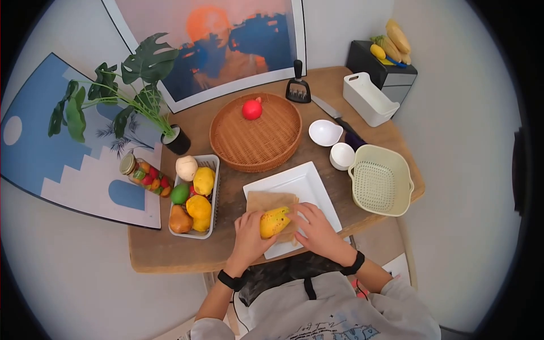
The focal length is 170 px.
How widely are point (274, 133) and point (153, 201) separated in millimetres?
533

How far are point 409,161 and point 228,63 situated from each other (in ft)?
2.79

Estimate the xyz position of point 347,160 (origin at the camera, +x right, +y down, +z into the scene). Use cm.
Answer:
(27.5, -3.5, 49.6)

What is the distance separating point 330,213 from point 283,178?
0.591 feet

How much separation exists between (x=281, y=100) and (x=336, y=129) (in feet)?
0.86

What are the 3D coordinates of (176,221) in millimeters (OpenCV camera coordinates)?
(-236, 142, 440)

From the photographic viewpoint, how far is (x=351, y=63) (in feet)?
2.20

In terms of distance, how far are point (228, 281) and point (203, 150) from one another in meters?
0.51

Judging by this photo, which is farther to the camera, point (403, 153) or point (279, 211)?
point (403, 153)

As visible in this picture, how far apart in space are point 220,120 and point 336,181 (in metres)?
0.51

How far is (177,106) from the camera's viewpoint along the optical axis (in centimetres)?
75.8

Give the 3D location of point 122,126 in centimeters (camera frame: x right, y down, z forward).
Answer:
(-54.0, -18.0, 51.2)

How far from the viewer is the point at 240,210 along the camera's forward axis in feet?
1.80

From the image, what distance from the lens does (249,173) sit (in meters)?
0.59

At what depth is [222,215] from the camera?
0.55 metres

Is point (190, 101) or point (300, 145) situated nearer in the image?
point (300, 145)

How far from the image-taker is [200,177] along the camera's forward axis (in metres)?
0.49

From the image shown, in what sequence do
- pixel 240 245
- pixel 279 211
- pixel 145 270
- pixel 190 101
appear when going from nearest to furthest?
pixel 240 245 → pixel 279 211 → pixel 145 270 → pixel 190 101

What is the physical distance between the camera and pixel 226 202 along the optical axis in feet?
1.84

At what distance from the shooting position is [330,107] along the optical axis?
2.078ft

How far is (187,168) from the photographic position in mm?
501

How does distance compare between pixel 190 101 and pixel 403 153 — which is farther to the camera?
pixel 190 101

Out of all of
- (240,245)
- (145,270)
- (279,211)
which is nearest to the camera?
(240,245)
